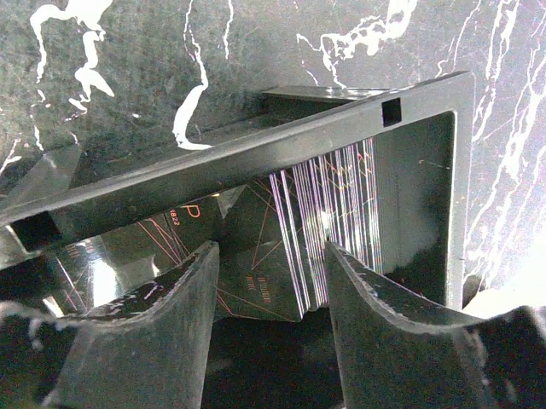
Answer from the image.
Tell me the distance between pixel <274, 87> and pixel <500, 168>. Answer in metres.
~0.201 m
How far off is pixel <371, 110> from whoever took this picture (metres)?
~0.093 m
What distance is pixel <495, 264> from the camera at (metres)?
~0.298 m
